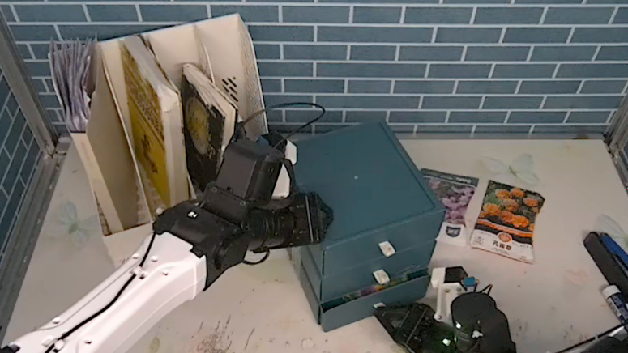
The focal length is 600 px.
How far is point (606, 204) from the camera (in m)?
1.15
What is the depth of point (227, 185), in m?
0.64
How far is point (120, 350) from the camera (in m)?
0.51
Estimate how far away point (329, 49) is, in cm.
111.5
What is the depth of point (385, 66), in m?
1.14
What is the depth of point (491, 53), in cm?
112.0
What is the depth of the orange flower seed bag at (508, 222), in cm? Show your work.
Physical size ≈ 11.4 cm
Edges: (477, 212), (538, 231)
Size in the image = √((538 − 477)² + (231 − 212)²) = 64 px
Depth = focal length × physical size ÷ size in the image = 600 × 11.4 ÷ 64 = 106.9 cm
